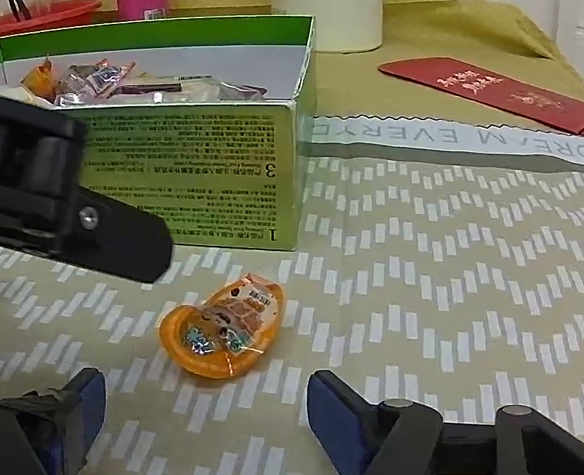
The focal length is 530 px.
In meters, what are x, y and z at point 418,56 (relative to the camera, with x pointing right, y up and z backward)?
(0.145, 0.198, -0.568)

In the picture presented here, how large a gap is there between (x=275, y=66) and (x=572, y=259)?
26.2 cm

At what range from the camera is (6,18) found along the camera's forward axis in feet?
1.853

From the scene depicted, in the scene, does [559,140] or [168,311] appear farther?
[559,140]

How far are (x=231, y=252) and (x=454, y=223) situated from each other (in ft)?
0.376

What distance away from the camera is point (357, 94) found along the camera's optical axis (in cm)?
44.5

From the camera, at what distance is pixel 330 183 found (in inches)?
12.00

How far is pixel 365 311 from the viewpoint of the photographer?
0.213 metres

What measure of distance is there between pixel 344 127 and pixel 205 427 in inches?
10.14

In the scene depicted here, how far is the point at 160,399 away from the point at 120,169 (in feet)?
0.353

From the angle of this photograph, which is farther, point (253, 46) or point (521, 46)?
point (521, 46)

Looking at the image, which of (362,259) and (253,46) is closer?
(362,259)

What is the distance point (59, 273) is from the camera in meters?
0.233

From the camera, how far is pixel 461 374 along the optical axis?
0.606 feet

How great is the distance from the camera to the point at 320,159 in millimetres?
332

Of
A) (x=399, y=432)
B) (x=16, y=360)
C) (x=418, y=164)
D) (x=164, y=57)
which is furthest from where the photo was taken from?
(x=164, y=57)

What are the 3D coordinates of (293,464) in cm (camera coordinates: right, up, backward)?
(0.2, -6.8, -15.4)

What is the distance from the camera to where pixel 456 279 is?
0.232m

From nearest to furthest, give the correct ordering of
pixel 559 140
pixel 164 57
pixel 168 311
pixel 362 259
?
pixel 168 311 < pixel 362 259 < pixel 559 140 < pixel 164 57

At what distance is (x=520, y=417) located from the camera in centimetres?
9.0

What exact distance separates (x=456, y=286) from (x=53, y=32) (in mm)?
376

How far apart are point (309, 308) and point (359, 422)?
0.372 ft

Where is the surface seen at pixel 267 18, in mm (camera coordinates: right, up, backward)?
(-15, 165, -388)
